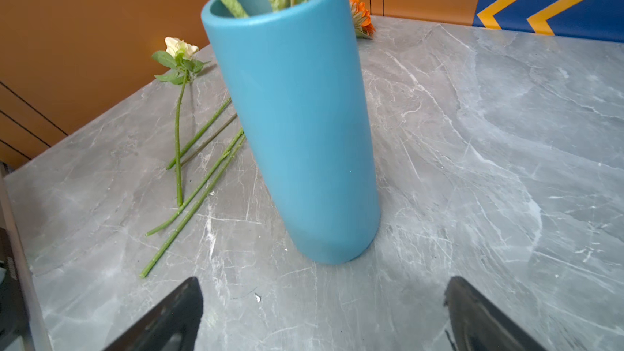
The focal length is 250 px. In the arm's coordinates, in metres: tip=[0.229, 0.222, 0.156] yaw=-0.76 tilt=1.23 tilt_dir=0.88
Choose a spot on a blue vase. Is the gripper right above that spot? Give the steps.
Blue vase: pixel (287, 55)
Going straight down, the gripper lands at: (354, 346)
Error right in the picture ≈ -0.005 m
Error up in the picture ≈ 0.071 m
Picture right, in the arm's axes = (cos(yaw), sin(yaw)) = (cos(-0.76), sin(-0.76)) = (0.725, -0.689)
Picture up, in the arm's axes = (-sin(yaw), cos(yaw)) = (0.689, 0.725)
Move = error right * picture right + error up * picture up = -0.005 * (0.725, -0.689) + 0.071 * (0.689, 0.725) = (0.045, 0.055) m
New position = tip + move = (0.229, 0.222) + (0.045, 0.055) = (0.274, 0.277) m
Distance to move = sqrt(0.045^2 + 0.055^2) = 0.071 m
Lined up (within 0.02 m)? 0.071 >= 0.02, so no
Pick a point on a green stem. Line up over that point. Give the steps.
Green stem: pixel (162, 226)
Going straight down, the gripper lands at: (354, 346)
Error right in the picture ≈ -0.228 m
Error up in the picture ≈ 0.118 m
Picture right, in the arm's axes = (cos(yaw), sin(yaw)) = (cos(-0.76), sin(-0.76)) = (0.725, -0.689)
Picture up, in the arm's axes = (-sin(yaw), cos(yaw)) = (0.689, 0.725)
Move = error right * picture right + error up * picture up = -0.228 * (0.725, -0.689) + 0.118 * (0.689, 0.725) = (-0.084, 0.243) m
New position = tip + move = (0.229, 0.222) + (-0.084, 0.243) = (0.145, 0.465) m
Distance to move = sqrt((-0.084)^2 + 0.243^2) = 0.257 m
Lined up already (within 0.02 m)? 0.257 >= 0.02, so no
